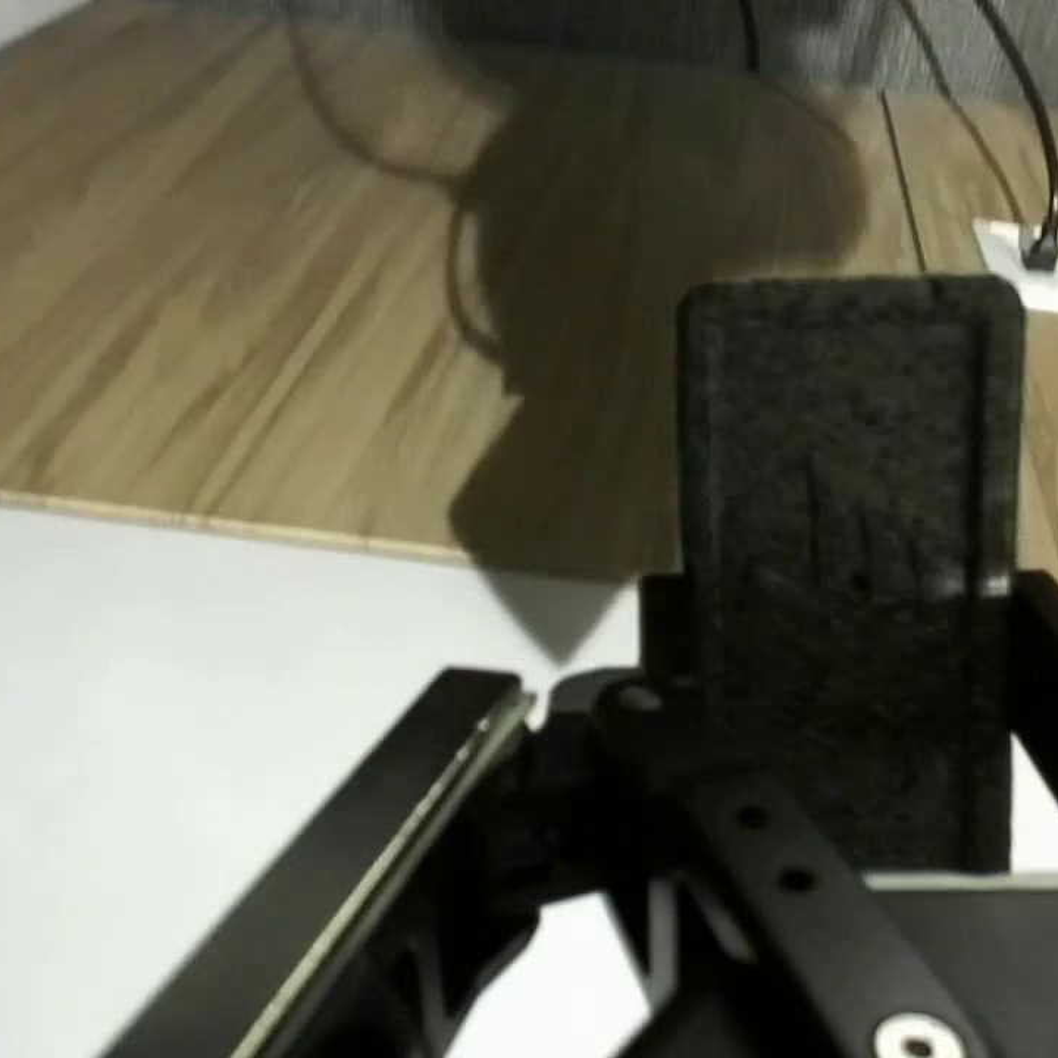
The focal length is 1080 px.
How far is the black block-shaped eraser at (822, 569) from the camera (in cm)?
16.5
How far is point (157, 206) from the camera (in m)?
0.847
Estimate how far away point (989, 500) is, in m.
0.164
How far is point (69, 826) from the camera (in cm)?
43.2
